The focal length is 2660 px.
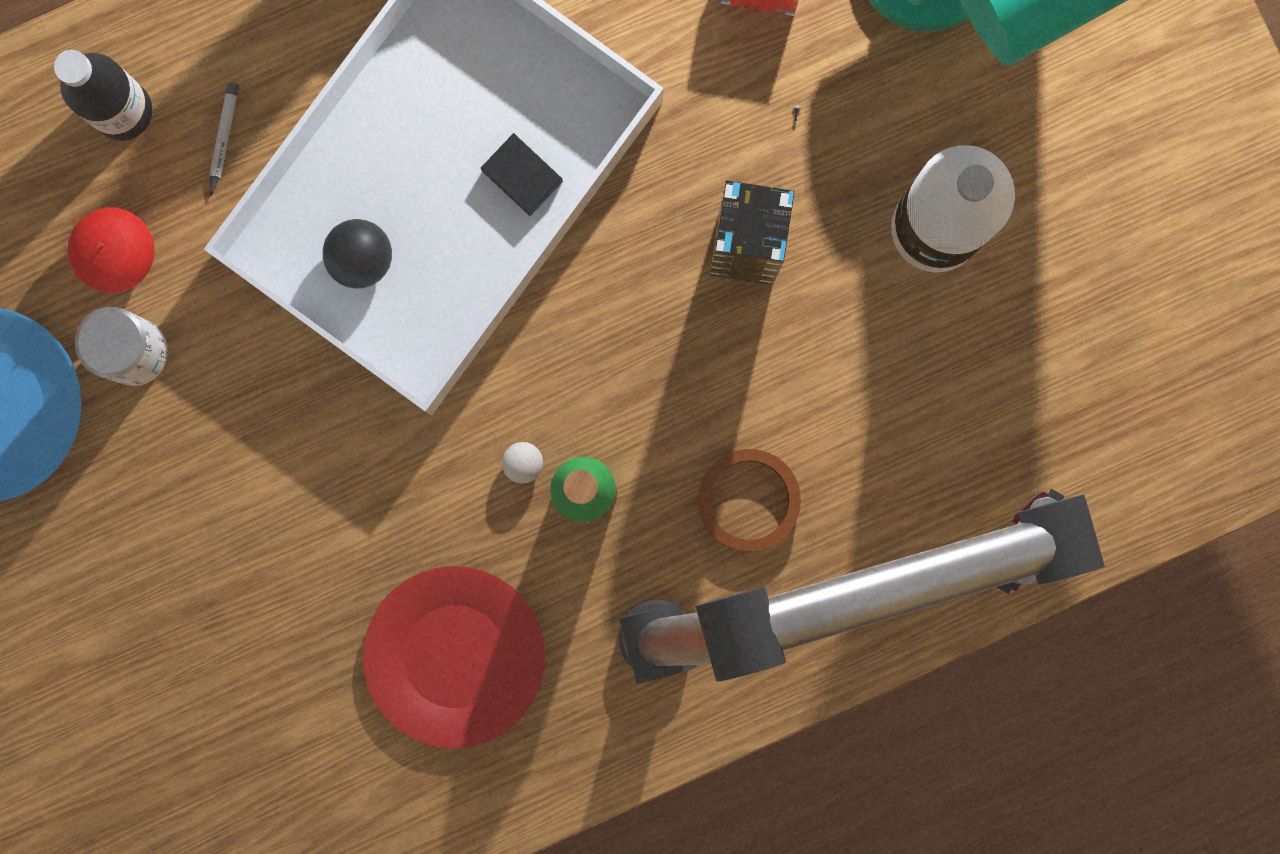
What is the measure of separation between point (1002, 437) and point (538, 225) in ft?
1.62

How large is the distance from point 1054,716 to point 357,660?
3.943 ft

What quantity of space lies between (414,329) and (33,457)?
0.39 m

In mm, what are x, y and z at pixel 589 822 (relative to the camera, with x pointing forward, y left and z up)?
(2559, 49, -380)

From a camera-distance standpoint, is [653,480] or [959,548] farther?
[653,480]

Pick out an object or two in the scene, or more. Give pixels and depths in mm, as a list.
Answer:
- box (521,174): 2561 mm

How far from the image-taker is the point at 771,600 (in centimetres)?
206.0

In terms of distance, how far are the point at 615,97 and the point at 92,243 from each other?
1.709 ft

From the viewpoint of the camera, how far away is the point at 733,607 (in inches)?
80.06

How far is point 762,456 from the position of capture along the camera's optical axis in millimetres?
2552

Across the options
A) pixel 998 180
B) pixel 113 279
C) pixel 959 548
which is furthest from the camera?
pixel 113 279

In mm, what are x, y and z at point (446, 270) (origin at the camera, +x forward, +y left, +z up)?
(2582, 188, 152)

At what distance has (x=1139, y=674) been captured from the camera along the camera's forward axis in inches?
135.64

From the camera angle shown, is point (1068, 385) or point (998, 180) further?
point (1068, 385)

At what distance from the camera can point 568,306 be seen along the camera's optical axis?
2.58 m

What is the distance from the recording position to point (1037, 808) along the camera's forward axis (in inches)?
135.31

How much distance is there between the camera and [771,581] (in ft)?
8.43

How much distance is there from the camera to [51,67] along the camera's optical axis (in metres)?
2.60
